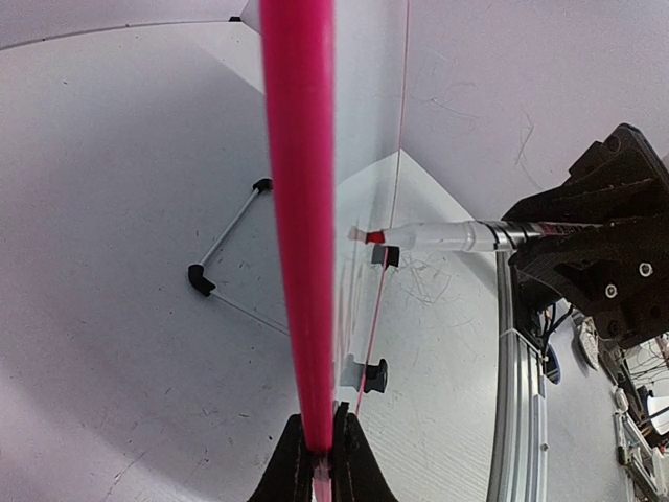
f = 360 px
> Depth of pixel (262,463) from the viewer, in millimetres? Tell me briefly.
The depth is 196 mm.
> So is pixel (244,65) further from the camera than 300 mm, would you say? Write 1 for yes and 0 for no.
1
> For this photo, is pixel (133,30) or pixel (571,372) closer to the camera? Tell me briefly.
Going with pixel (133,30).
> How far does pixel (259,471) lie from the point of view of this shot, in millimetres? Tell me briefly.
I'd estimate 192 mm.
> What is the distance between the camera and pixel (263,130), in millimetres? Tell me briefly.
Approximately 427 mm.
> What's the distance to pixel (111,264) from the camera position, in millimetres? Tell me briefly.
About 216 mm.
> How far off is pixel (263,130) from pixel (262,463), in millimetres? Tell me briefly.
My estimate is 368 mm.
